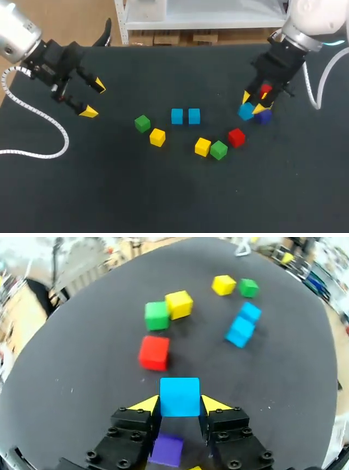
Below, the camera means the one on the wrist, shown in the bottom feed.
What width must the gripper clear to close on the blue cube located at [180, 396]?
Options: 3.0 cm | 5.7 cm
3.0 cm
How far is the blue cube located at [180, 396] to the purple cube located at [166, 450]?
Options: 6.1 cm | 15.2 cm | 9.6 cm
6.1 cm
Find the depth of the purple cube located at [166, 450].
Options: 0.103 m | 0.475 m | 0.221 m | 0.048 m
0.103 m
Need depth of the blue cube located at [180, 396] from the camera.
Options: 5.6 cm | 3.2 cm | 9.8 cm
9.8 cm
